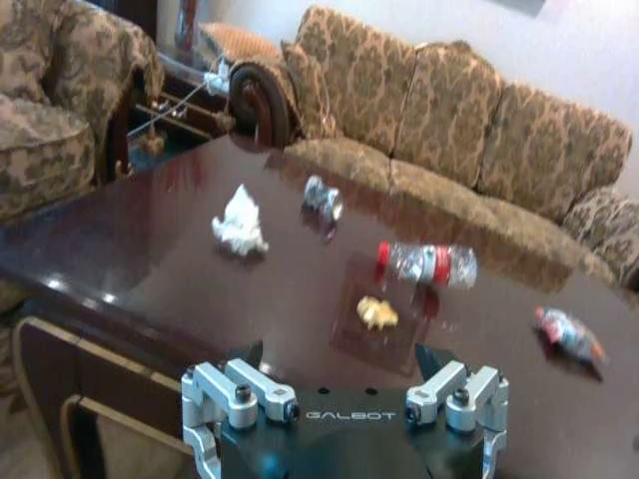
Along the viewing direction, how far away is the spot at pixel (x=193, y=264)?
About 476 millimetres from the camera.

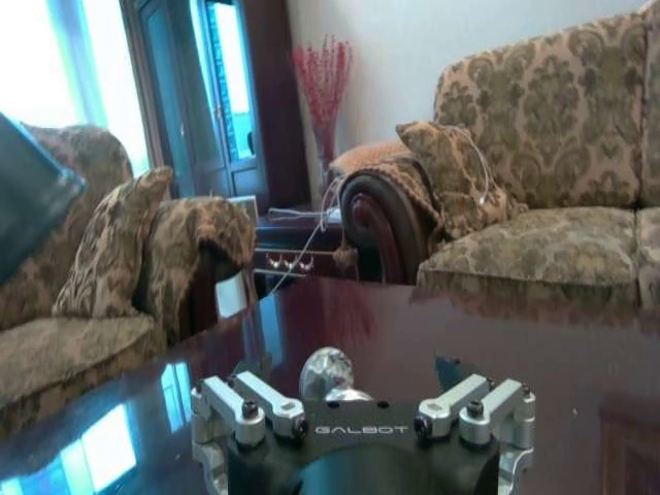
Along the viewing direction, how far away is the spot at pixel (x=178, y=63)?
About 2817 millimetres from the camera.

